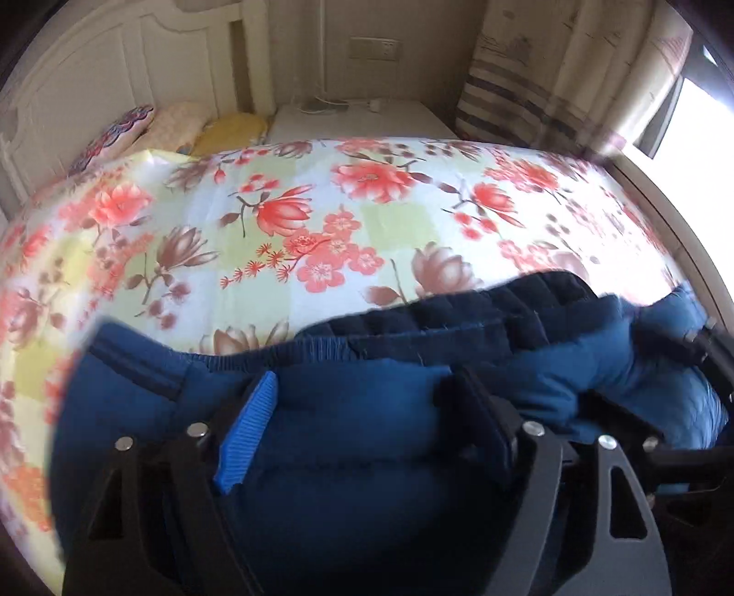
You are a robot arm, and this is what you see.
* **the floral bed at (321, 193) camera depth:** 23.3 cm
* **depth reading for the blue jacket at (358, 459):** 9.3 cm
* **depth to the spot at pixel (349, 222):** 21.3 cm
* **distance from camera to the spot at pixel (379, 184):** 24.5 cm
